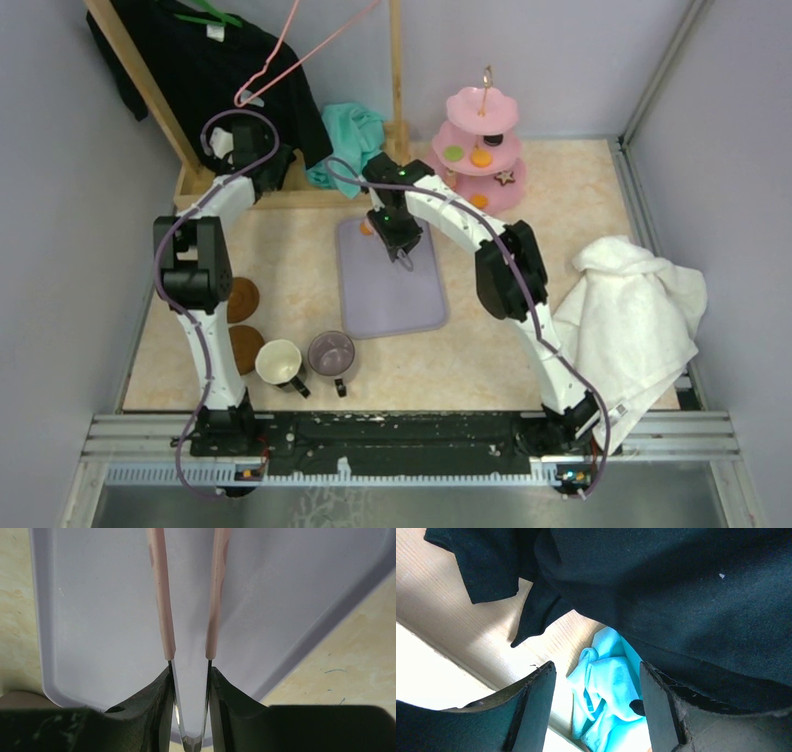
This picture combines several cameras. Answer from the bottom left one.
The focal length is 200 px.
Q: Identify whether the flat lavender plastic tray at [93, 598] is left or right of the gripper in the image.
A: left
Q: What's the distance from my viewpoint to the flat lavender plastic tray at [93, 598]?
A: 6.6 in
